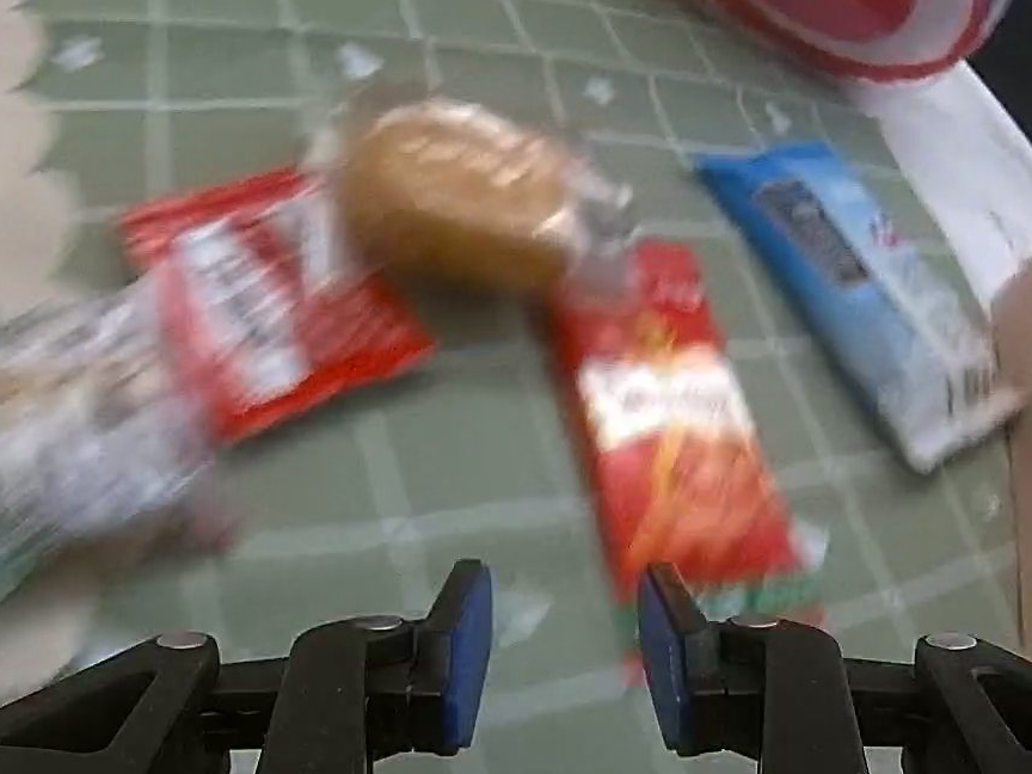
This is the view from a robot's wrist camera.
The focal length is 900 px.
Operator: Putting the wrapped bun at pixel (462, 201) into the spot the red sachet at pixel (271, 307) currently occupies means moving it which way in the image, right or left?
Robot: Left
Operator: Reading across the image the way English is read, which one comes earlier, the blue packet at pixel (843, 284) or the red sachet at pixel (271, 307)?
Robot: The red sachet
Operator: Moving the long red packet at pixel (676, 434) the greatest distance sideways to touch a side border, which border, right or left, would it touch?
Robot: Left
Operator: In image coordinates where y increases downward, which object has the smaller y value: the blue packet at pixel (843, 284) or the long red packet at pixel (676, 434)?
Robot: The blue packet
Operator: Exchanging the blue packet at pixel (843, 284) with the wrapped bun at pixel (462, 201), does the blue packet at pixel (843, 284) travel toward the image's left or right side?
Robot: Left
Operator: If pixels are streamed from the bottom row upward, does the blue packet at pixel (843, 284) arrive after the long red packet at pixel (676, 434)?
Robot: Yes
